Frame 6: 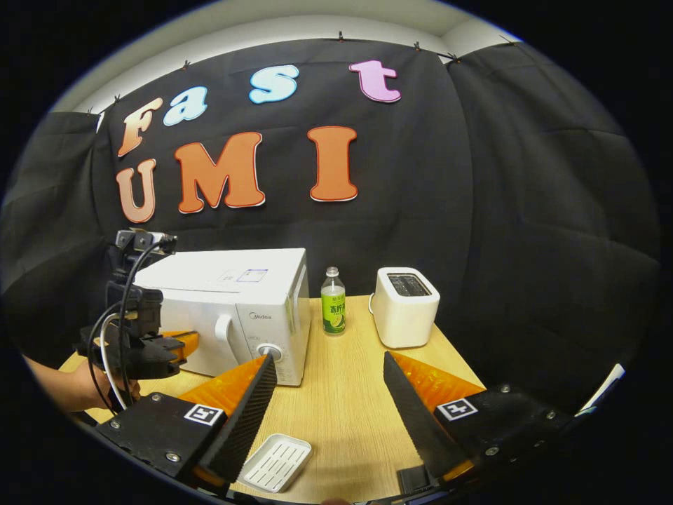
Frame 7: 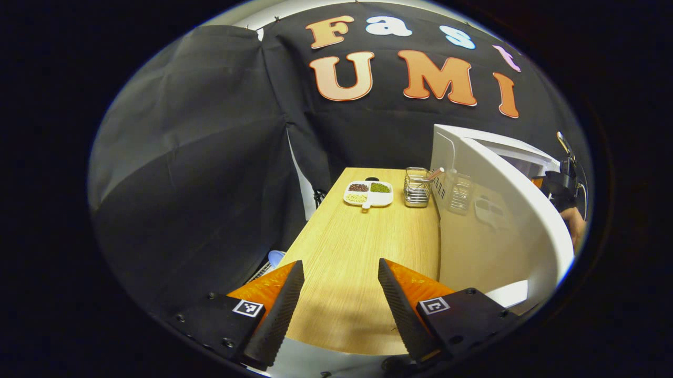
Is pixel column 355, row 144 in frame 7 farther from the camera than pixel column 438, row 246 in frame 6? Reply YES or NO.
YES
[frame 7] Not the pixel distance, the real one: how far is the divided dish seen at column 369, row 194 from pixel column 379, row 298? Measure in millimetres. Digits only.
399
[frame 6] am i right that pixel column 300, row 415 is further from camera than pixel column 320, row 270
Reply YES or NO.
NO
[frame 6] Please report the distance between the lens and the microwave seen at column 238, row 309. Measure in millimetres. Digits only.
300
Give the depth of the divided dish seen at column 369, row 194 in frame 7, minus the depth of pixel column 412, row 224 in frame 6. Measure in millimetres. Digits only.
-162
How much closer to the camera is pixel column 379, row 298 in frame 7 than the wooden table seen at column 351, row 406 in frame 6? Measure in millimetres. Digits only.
71
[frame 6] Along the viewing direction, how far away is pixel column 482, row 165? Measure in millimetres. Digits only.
634
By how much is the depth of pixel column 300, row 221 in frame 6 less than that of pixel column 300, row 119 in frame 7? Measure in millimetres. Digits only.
213
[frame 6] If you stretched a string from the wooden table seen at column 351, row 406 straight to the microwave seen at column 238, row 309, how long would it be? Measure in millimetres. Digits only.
288
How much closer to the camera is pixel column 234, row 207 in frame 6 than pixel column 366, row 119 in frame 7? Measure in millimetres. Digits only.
107
